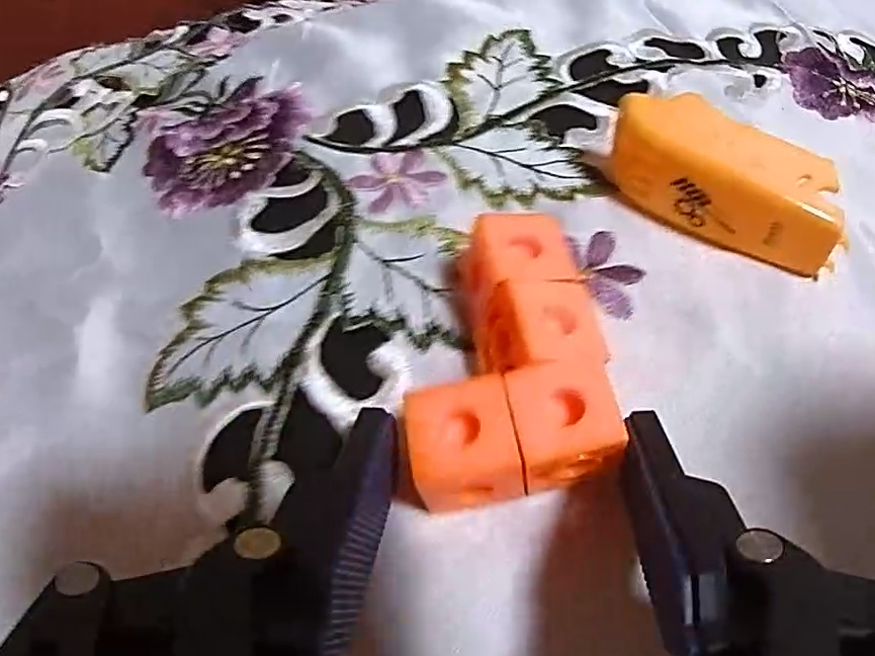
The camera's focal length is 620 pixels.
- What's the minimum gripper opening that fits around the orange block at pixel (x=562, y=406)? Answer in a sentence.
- My estimate is 0.020m.
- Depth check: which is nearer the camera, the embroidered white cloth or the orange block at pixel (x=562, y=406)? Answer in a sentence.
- I'd say the orange block.
